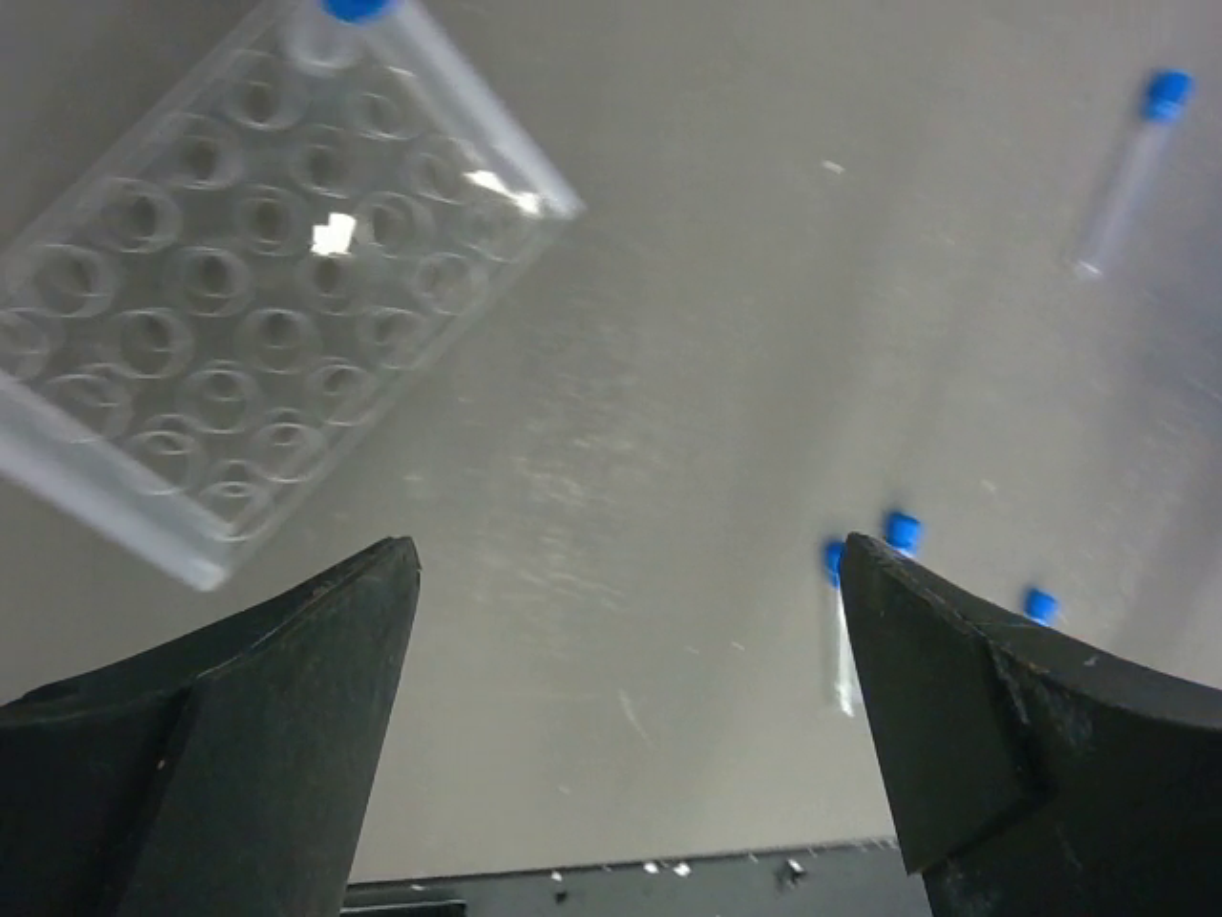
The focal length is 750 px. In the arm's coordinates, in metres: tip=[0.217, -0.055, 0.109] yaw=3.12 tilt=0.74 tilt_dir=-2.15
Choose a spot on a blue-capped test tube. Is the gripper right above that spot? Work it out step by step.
Blue-capped test tube: pixel (1169, 90)
Where the gripper would land: (495, 449)
Gap right in the image ≈ 0.287 m
Gap up in the image ≈ 0.123 m
Image right, in the arm's axes = (cos(yaw), sin(yaw)) = (cos(3.12), sin(3.12)) = (-1.000, 0.022)
Image up, in the arm's axes = (-sin(yaw), cos(yaw)) = (-0.022, -1.000)
Move = gap right × image right + gap up × image up = 0.287 × (-1.000, 0.022) + 0.123 × (-0.022, -1.000) = (-0.290, -0.117) m
Goal = tip + move = (0.217, -0.055) + (-0.290, -0.117) = (-0.073, -0.172) m
Distance to move = √((-0.290)² + (-0.117)²) = 0.313 m
Lined up (within 0.02 m)? 0.313 ≥ 0.02, so no
